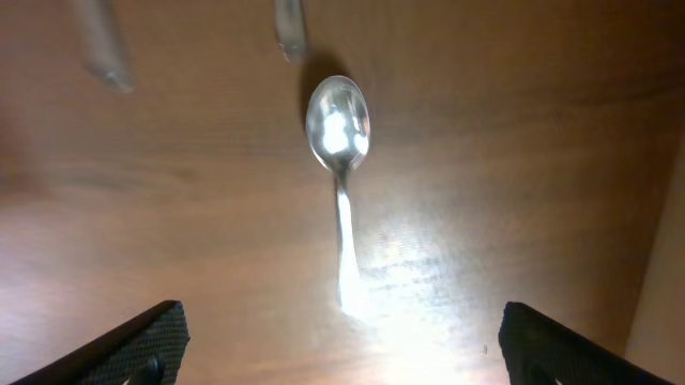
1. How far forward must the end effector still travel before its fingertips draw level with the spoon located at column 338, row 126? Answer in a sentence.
The forward offset of the spoon from the gripper's fingertips along the approach axis is 0.159 metres.
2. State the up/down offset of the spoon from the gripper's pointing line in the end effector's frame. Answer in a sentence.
In the gripper's frame, the spoon sits relative to its pointing line, up or down, at 0.014 metres up.
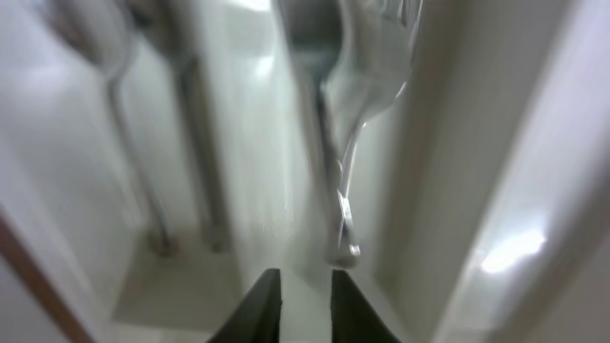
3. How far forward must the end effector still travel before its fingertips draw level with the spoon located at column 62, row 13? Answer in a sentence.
The forward offset of the spoon located at column 62, row 13 from the gripper's fingertips along the approach axis is 0.082 metres.
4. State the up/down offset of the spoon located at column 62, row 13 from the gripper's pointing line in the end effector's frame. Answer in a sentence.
In the gripper's frame, the spoon located at column 62, row 13 sits relative to its pointing line, up or down, at 0.078 metres up.
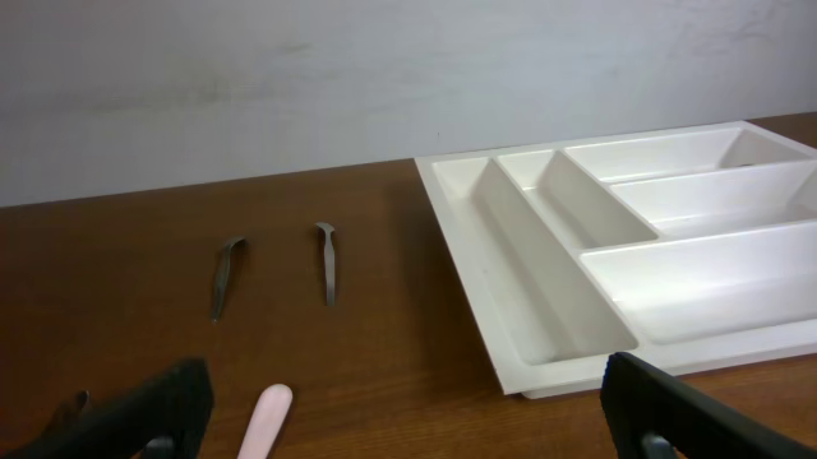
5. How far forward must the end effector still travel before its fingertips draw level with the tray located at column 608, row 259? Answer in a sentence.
The forward offset of the tray from the gripper's fingertips along the approach axis is 0.214 metres.
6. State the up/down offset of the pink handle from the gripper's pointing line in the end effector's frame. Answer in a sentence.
In the gripper's frame, the pink handle sits relative to its pointing line, up or down, at 0.151 metres down.
